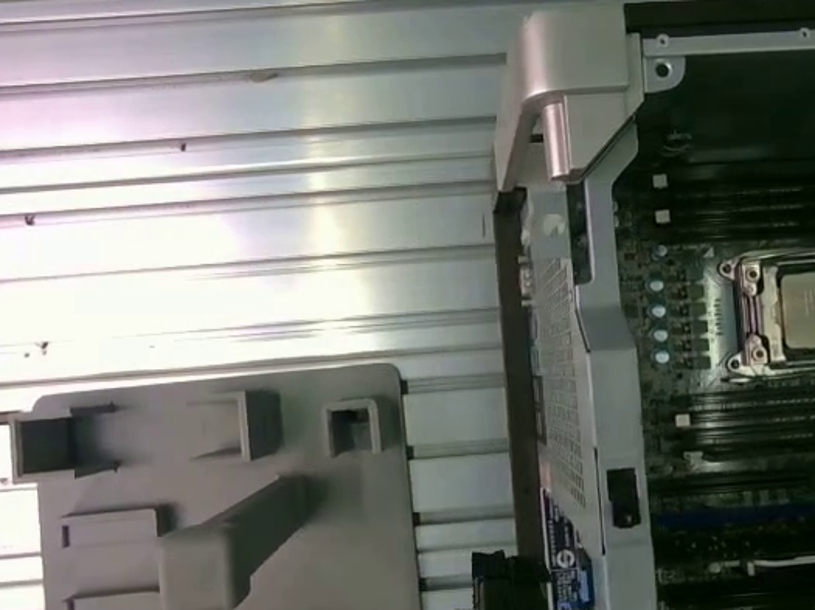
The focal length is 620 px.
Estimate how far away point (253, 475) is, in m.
0.360
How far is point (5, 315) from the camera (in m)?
0.368
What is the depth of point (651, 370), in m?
0.356
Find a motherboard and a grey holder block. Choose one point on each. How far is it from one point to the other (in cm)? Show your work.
Motherboard: pixel (794, 291), depth ~ 35.2 cm
Grey holder block: pixel (239, 422), depth ~ 32.5 cm
Gap in the image plane ~ 31.7 cm
Depth gap = 35.2 - 32.5 = 2.7 cm
Straight-line distance = sqrt(gap in the image plane**2 + depth gap**2) = sqrt(31.7**2 + 2.7**2) = 31.8 cm
